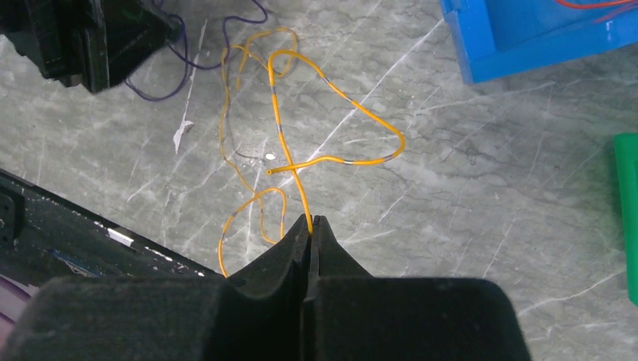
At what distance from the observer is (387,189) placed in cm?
26.4

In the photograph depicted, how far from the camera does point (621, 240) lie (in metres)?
0.24

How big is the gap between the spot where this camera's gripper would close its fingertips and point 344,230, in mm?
137

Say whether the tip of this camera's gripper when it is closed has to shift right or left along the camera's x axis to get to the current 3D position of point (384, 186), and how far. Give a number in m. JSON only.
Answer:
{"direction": "right", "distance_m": 0.054}

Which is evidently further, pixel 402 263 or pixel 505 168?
pixel 402 263

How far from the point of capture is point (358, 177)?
0.27 metres

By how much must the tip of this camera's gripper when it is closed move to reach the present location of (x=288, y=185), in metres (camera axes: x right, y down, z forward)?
(-0.025, -0.013, 0.132)

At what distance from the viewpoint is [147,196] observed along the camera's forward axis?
31.5 centimetres

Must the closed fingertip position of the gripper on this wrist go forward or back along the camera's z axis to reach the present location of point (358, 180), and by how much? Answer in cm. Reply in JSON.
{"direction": "forward", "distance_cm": 11.8}

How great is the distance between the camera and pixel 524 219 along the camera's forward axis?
0.25m

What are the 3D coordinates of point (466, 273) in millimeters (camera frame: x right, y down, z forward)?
(118, 78, 270)

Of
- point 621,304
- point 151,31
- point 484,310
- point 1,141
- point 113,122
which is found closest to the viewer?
point 484,310

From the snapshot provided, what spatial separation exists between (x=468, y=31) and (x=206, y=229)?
0.27m

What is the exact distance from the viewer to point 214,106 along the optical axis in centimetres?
27.5

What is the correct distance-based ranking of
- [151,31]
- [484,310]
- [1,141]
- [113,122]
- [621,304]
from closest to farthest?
[484,310], [151,31], [621,304], [113,122], [1,141]

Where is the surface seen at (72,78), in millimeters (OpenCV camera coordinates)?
(-149, -59, 191)

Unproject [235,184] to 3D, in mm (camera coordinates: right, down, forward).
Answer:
(-79, 5, 291)

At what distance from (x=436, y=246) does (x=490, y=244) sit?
42 mm

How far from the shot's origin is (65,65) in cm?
18.7

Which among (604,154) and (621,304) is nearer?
(604,154)

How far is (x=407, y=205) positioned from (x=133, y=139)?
254 millimetres

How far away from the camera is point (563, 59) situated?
0.437ft

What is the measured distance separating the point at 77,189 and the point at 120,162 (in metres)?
0.07

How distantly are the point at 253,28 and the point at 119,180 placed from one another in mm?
199

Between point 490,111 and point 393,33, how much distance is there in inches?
3.52

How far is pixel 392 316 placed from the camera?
0.03 meters

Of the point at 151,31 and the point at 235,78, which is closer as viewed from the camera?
the point at 151,31
